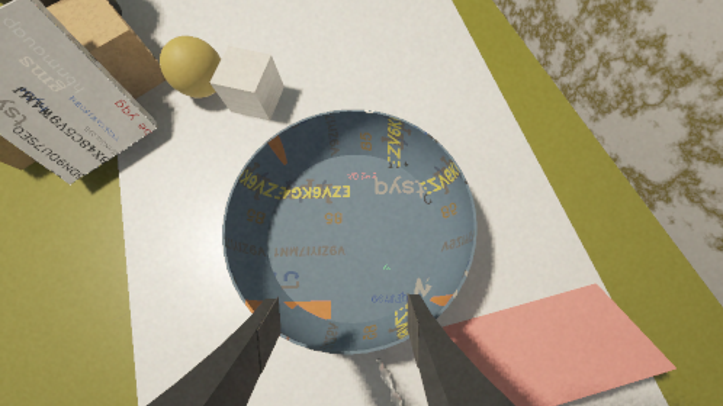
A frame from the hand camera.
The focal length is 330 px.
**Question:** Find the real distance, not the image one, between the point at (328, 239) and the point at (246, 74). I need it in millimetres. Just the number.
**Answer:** 121

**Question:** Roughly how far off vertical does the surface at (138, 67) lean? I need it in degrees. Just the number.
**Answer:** 0

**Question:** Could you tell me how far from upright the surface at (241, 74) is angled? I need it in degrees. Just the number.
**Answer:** 90

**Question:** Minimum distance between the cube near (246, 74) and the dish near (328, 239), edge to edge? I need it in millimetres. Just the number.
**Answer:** 38

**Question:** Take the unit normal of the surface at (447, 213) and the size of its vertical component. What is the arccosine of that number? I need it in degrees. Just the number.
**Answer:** 58

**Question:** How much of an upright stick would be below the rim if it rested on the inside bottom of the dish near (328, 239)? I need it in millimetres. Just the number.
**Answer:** 32

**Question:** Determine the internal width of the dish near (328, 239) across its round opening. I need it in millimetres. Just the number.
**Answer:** 134

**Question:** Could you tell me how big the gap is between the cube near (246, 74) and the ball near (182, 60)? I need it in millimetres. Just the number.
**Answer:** 6

